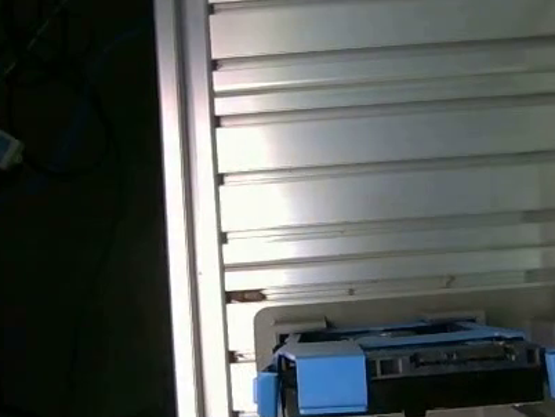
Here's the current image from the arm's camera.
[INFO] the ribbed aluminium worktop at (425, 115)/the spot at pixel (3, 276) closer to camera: the ribbed aluminium worktop at (425, 115)
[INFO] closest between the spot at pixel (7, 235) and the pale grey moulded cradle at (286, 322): the pale grey moulded cradle at (286, 322)
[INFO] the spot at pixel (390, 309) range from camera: 348 millimeters
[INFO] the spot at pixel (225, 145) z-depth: 376 millimeters
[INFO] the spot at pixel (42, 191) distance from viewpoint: 1237 millimeters
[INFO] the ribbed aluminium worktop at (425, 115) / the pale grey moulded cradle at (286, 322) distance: 167 millimeters
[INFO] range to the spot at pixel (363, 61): 376 millimeters
